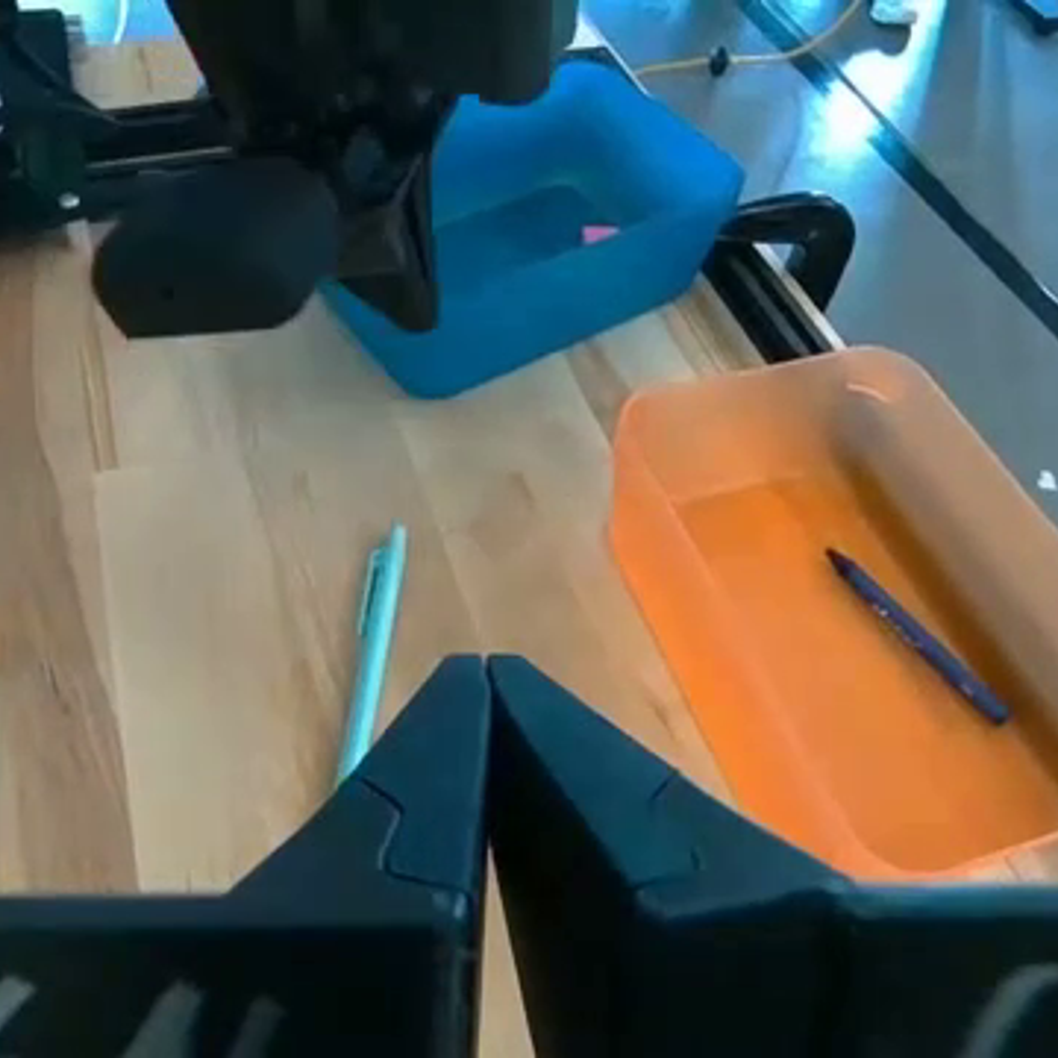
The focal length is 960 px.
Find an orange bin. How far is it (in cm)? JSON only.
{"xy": [786, 459], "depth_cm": 40.8}
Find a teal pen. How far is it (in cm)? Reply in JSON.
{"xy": [389, 556], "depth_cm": 38.2}
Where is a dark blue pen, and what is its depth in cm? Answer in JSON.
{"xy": [897, 618], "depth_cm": 37.1}
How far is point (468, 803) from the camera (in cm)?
7.0
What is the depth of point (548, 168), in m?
0.535
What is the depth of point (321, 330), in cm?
46.7
